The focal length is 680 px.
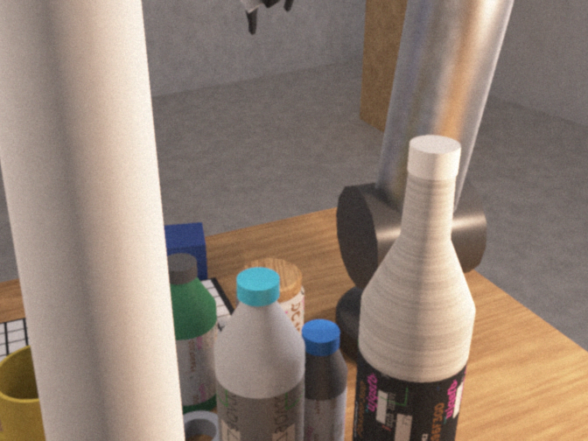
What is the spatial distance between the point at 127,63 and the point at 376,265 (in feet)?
1.318

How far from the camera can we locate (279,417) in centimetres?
49.1

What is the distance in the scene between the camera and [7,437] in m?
0.524

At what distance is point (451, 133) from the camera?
555mm

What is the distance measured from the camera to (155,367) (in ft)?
0.916

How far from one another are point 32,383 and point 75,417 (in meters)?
0.326

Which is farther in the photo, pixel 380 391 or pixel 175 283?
pixel 175 283

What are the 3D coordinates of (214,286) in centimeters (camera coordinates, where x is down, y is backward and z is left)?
(7.7, -78.8, 9.2)

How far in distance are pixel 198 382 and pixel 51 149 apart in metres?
0.402

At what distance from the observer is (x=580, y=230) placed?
2378 millimetres

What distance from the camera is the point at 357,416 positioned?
1.627 feet

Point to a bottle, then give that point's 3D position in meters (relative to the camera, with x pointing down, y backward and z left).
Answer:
(324, 382), at (0.126, -0.529, -0.024)

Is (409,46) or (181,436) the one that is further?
(409,46)

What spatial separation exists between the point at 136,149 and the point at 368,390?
28.1 centimetres

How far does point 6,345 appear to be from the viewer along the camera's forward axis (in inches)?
27.13

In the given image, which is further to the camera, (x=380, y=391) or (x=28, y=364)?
(x=28, y=364)

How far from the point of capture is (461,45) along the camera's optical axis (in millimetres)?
508

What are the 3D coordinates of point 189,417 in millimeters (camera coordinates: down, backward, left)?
(173, -594, 92)
